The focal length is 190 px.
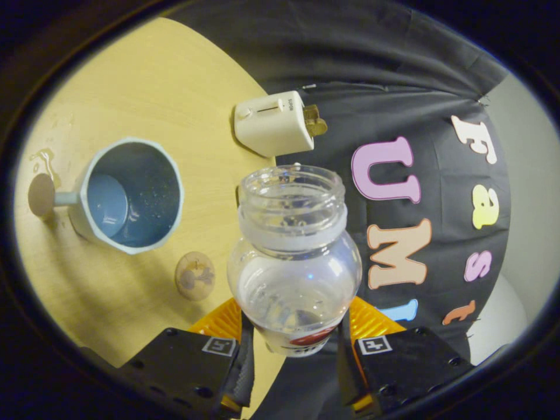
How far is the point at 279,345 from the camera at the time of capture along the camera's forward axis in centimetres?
9.3

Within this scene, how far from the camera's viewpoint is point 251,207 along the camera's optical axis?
71 millimetres

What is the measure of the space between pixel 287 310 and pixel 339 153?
82.8cm

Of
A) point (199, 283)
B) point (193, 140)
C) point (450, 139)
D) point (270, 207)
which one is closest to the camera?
point (270, 207)

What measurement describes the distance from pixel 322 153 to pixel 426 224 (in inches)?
23.65

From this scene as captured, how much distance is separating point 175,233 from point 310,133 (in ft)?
1.489

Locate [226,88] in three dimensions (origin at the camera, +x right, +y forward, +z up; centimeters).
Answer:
(-15.3, 39.7, 37.2)

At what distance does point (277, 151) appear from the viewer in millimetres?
538

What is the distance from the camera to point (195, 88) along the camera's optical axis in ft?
0.976

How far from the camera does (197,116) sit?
0.312 m

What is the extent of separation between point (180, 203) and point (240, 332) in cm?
11.3

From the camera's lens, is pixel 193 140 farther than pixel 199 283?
Yes

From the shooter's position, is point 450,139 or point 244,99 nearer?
point 244,99

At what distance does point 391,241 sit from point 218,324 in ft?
2.670

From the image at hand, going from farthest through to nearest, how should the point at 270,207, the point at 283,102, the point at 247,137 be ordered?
the point at 247,137 → the point at 283,102 → the point at 270,207

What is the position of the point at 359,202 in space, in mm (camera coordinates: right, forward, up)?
(334, 759, 38)

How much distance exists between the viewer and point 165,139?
0.810 ft

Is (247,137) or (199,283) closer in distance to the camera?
(199,283)

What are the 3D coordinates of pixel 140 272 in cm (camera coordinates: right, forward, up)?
(-18.1, 18.4, -8.7)

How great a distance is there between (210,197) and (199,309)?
0.742 ft

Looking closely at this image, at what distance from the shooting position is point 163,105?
23.1 centimetres

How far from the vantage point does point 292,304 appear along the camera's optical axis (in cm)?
7.3

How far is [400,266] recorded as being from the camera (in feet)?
2.285
